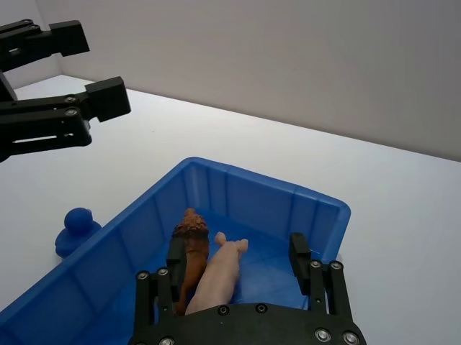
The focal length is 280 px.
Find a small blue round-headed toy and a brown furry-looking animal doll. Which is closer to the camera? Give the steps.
Small blue round-headed toy: at (75, 228), depth: about 29.1 cm
Brown furry-looking animal doll: at (192, 244), depth: about 23.4 cm
Compare the depths: 23.4 < 29.1
Answer: brown furry-looking animal doll
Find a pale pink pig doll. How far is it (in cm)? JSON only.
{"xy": [225, 268], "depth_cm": 22.6}
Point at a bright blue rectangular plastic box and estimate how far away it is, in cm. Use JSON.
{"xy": [268, 182], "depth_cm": 27.6}
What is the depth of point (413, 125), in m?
0.42
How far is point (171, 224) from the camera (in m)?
0.31
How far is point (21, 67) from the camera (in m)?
0.67
